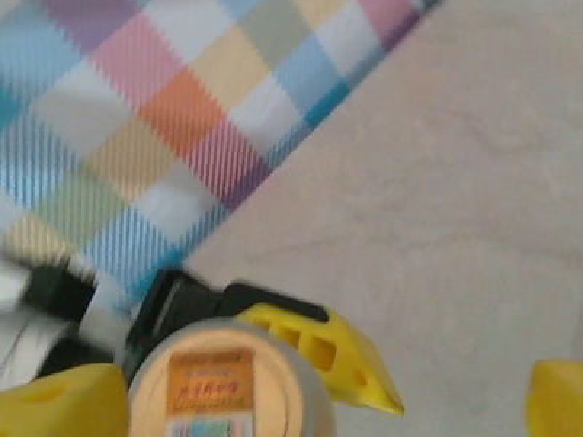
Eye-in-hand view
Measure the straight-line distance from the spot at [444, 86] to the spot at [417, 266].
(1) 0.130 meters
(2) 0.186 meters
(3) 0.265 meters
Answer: (3)
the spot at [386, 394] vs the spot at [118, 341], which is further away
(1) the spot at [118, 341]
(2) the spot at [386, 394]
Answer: (1)
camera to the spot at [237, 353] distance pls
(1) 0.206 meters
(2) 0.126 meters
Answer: (2)
